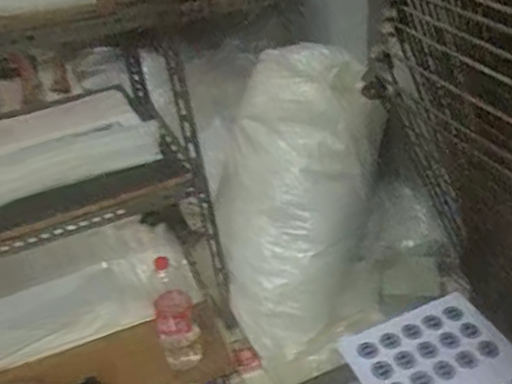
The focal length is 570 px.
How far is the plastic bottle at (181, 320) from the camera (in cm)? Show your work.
Endpoints: (158, 255), (189, 368)
Actual span ≈ 26.4 cm
Apparent span = √((189 − 158)² + (368 − 255)²) = 117 px
Distance = focal length × actual span ÷ apparent span = 570 × 26.4 ÷ 117 = 128.6 cm
